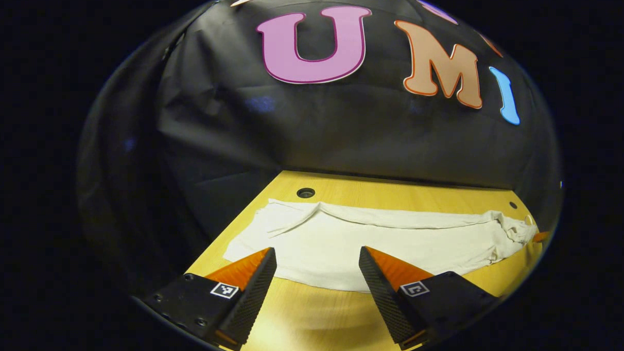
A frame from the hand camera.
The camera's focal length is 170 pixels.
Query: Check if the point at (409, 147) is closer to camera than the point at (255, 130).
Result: yes
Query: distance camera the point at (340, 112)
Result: roughly 410 millimeters
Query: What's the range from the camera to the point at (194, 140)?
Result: roughly 444 millimeters
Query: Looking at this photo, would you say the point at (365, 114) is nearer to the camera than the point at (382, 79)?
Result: no
